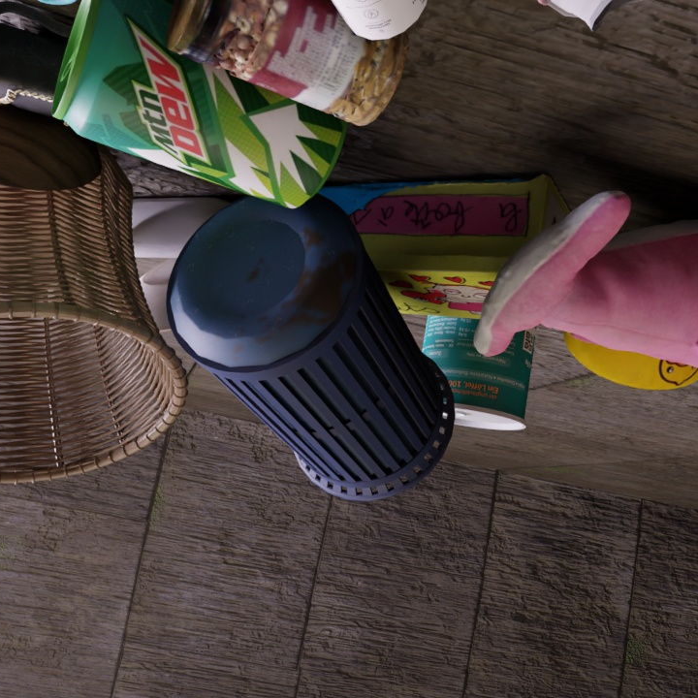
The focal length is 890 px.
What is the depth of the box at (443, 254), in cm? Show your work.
Edges: (320, 194), (555, 185)
True size ≈ 18.2 cm
Apparent size = √((555 − 320)² + (194 − 185)²) = 235 px
Distance from the camera = focal length × true size / apparent size = 890 × 18.2 / 235 = 68.9 cm
